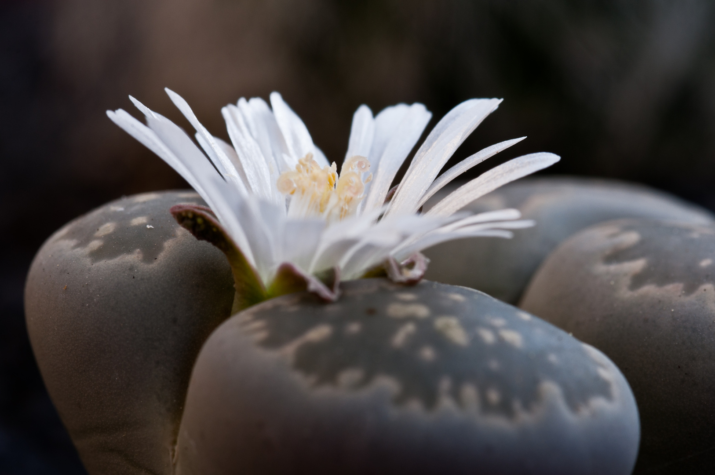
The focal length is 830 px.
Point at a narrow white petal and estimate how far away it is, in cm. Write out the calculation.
Position in the image: (204, 177)
Opposite edges: (156, 115), (255, 263)
Size in pixels = √((255 − 156)² + (263 − 115)²) = 178 px
Physical size ≈ 1.1 cm
Depth = focal length × physical size ÷ size in pixels = 830 × 1.1 ÷ 178 = 5.1 cm
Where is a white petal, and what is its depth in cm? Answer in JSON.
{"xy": [493, 181], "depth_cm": 5.8}
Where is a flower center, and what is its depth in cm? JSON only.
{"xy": [325, 188], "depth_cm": 6.1}
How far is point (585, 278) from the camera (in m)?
0.072
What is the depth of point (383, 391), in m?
0.048
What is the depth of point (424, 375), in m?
0.048
